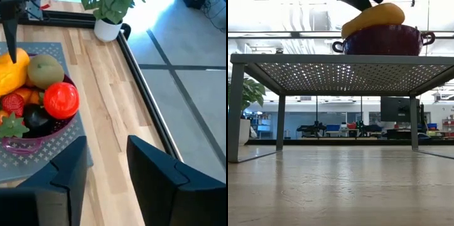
The purple bowl located at (27, 141) sits on which side of the fingers, left or right? Use a full sentence. -> The lateral correction needed for the purple bowl located at (27, 141) is to the left.
Along the gripper's pointing direction, would the purple bowl located at (27, 141) lie beyond a 30 centimetres advance? Return a boolean. -> False
